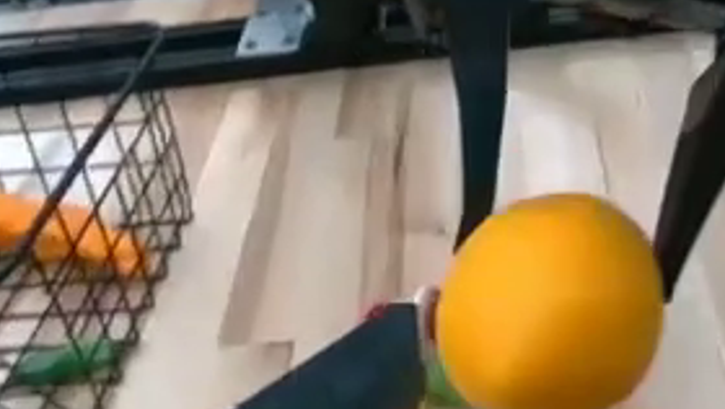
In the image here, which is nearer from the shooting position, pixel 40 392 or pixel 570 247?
pixel 570 247

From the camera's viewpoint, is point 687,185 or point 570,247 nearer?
point 570,247

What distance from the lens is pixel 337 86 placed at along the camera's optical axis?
652mm

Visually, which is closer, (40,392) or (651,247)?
(651,247)

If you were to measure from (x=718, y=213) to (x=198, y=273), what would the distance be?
1.006 feet

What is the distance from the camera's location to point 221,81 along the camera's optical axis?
69.1cm

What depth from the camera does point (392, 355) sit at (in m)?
0.09

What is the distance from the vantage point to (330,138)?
60.1cm

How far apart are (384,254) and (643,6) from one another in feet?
0.96

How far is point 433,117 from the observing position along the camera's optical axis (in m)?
0.60

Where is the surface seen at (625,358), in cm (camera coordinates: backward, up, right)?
(-18.1, -3.5, 5.9)

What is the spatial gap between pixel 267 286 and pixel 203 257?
0.173 ft

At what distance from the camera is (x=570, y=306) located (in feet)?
0.58

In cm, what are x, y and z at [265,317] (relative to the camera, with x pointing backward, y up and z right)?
(-47.8, -6.2, -5.1)

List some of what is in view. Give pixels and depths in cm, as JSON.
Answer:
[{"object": "orange fruit", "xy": [550, 311], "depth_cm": 17.6}]

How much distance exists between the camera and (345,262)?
0.50 m

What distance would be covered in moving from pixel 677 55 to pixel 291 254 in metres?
0.32

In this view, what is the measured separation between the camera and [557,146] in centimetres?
54.1
